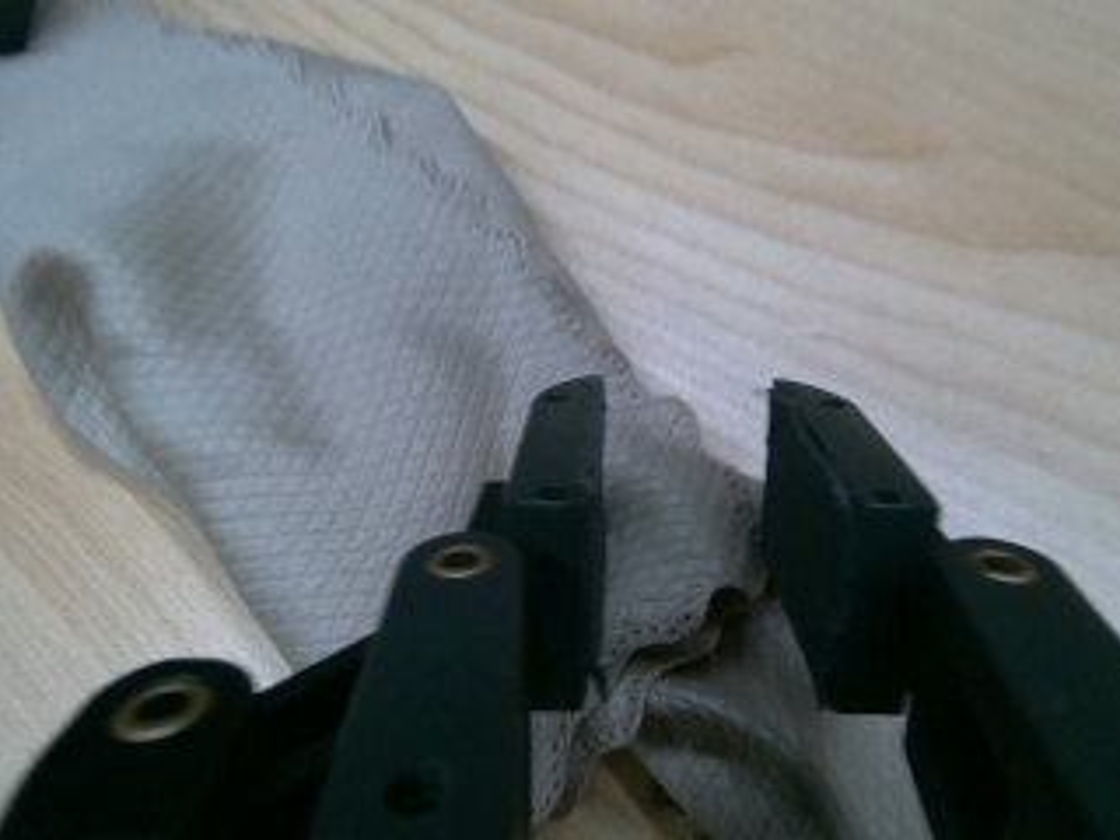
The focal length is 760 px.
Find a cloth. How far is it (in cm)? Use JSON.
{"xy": [299, 313], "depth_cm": 13.2}
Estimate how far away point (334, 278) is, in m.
0.135
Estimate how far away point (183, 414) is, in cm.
12.0
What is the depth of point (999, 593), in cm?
6.6
